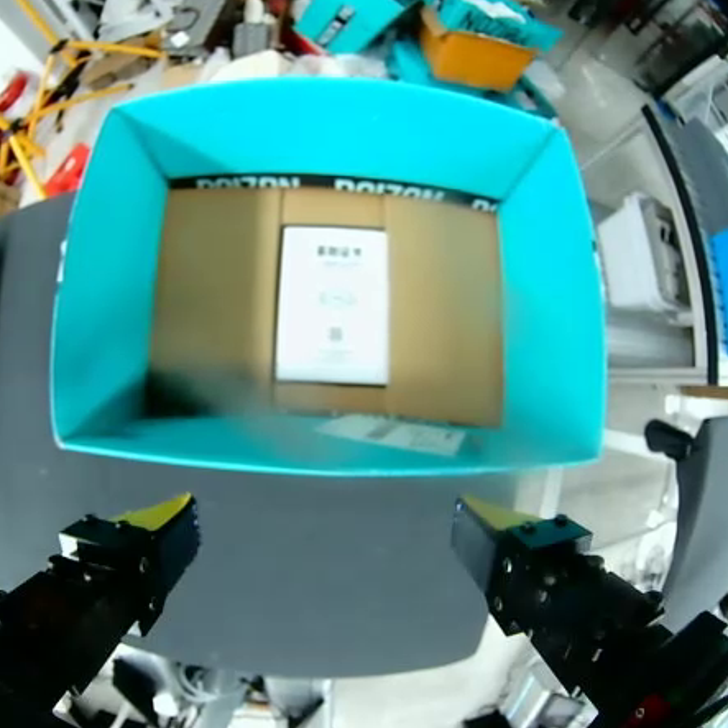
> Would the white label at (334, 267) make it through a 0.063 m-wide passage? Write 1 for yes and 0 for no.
0
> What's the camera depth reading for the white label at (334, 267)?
0.347 m
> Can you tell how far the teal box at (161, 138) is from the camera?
0.249 m
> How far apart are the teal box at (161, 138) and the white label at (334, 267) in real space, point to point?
0.227 m
